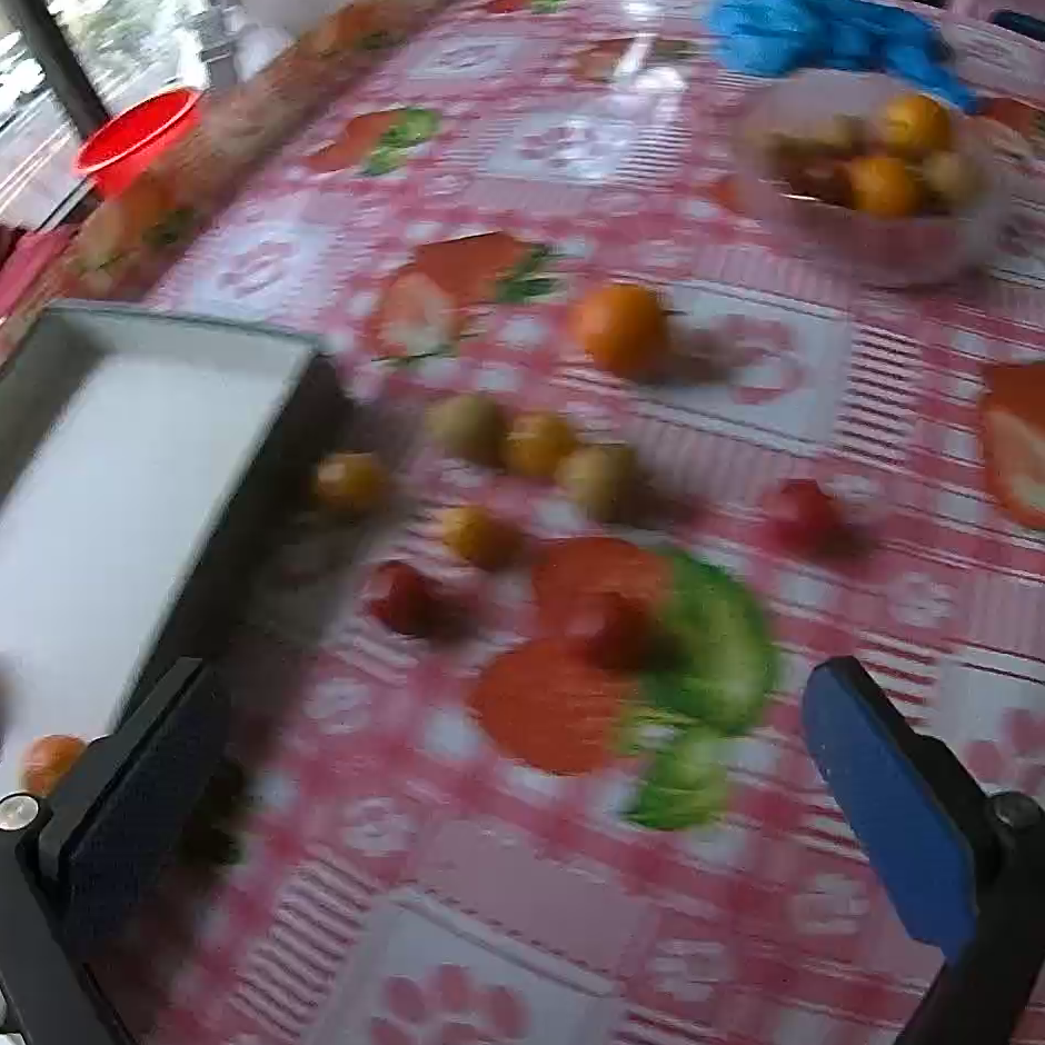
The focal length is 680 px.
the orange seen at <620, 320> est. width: 33 mm
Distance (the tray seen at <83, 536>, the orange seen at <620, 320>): 239 mm
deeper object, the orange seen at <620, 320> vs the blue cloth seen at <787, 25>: the blue cloth
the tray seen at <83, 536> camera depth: 255 mm
